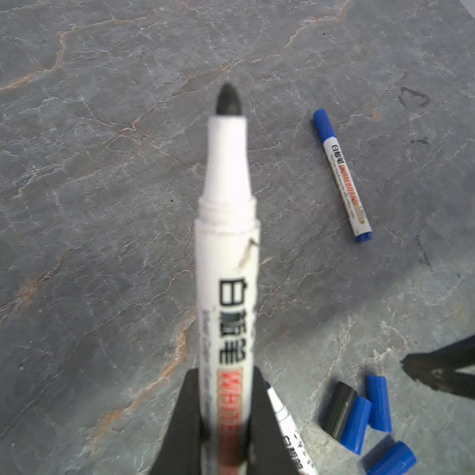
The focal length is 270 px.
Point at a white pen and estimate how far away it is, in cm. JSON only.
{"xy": [226, 221], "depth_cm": 5.1}
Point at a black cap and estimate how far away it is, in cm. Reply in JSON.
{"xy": [344, 394], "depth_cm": 19.7}
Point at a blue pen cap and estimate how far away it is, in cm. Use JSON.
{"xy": [352, 437], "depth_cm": 18.7}
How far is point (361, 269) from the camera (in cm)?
24.5
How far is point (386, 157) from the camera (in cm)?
29.5
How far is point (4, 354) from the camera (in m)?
0.175
